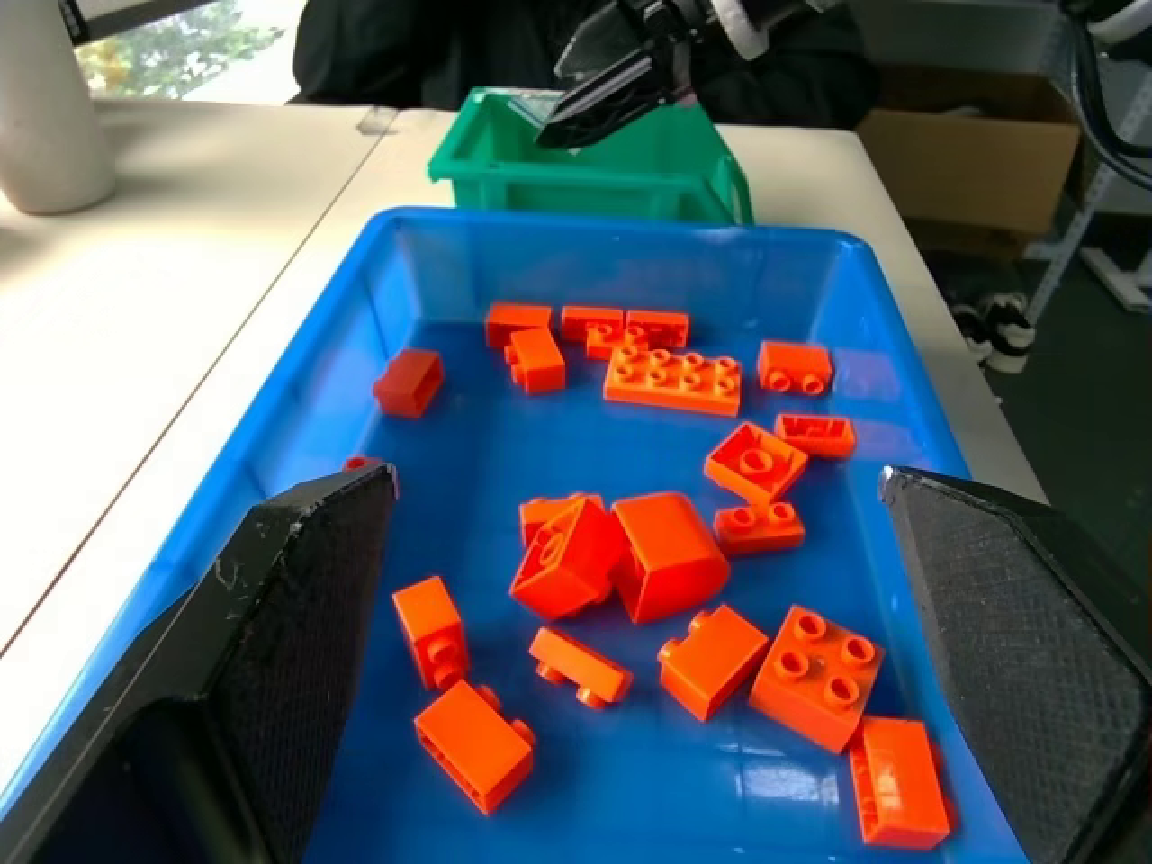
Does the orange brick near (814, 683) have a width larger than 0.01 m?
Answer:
yes
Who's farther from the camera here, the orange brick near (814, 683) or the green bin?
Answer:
green bin
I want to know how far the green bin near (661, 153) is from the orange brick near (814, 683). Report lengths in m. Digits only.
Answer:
0.327
